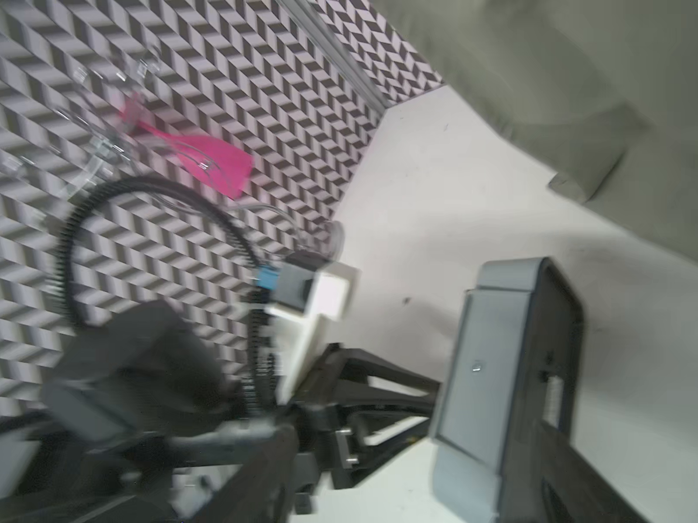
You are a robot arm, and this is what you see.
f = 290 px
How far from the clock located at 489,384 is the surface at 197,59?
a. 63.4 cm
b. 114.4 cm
a
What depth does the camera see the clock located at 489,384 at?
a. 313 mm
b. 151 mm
b
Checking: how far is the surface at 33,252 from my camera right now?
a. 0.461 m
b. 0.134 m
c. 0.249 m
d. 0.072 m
a
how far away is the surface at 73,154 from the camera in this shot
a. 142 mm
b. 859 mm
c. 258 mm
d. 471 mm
d
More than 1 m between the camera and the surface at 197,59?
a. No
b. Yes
a
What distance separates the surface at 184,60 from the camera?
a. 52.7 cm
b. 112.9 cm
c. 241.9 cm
a
